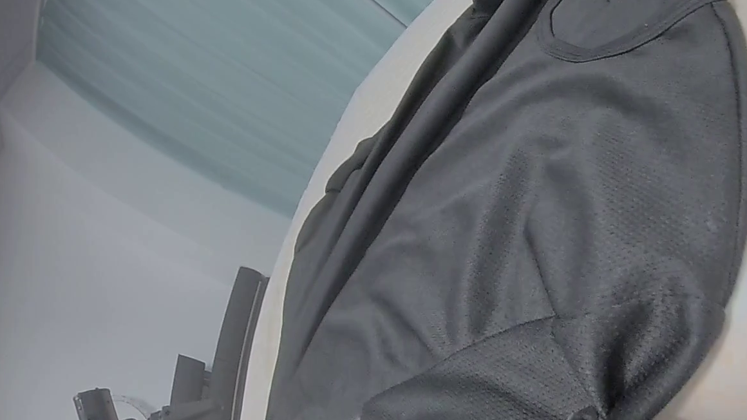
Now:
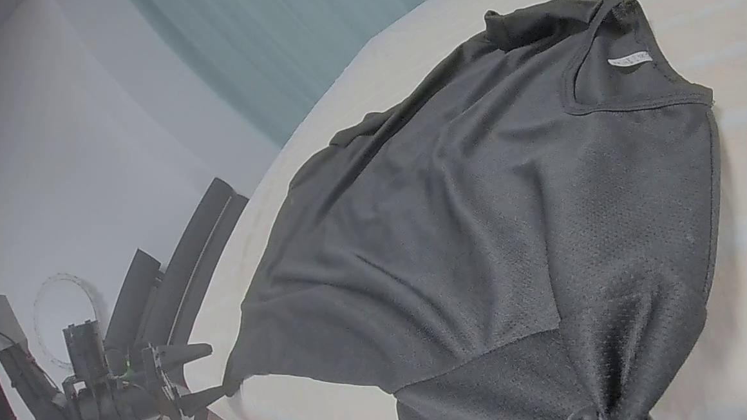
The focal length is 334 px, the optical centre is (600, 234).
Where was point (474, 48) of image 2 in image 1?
[465, 29]
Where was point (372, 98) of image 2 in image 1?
[364, 133]
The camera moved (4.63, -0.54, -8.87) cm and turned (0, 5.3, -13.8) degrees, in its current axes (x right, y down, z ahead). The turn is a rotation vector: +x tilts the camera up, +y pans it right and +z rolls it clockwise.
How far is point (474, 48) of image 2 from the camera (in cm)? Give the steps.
In image 1: (465, 29)
Lens distortion: too large to triangulate
Depth by eye ≈ 35.0 cm
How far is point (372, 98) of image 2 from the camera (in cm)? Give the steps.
In image 1: (364, 133)
Lens distortion: too large to triangulate
Depth by eye ≈ 51.0 cm
